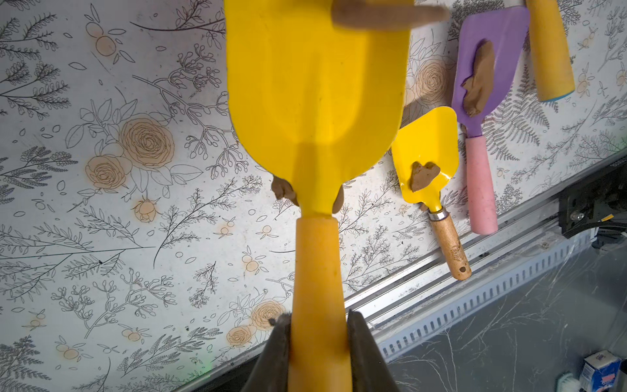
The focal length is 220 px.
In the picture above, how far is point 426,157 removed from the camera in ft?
0.759

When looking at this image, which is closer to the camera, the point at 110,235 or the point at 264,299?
the point at 110,235

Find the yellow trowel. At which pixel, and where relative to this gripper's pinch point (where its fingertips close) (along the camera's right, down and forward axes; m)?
(314, 84), offset (-0.001, -0.097, 0.003)

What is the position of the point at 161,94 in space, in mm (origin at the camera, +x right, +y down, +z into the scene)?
(-123, -76, 173)

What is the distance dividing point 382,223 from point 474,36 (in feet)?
0.600

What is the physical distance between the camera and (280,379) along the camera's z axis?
64 mm

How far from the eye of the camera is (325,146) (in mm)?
102

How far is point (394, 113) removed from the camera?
3.61 inches

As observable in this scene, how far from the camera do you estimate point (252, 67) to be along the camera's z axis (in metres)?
0.093

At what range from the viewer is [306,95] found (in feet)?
0.326

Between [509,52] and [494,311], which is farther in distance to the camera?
[494,311]

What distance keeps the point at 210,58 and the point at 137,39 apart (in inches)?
1.93

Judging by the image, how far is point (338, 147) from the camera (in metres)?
0.102

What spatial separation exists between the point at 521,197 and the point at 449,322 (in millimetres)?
192

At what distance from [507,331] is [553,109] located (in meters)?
0.326

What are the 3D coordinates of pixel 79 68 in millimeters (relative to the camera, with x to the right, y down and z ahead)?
(-171, -87, 159)

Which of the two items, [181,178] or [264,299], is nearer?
[181,178]

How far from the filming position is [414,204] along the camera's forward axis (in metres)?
0.254
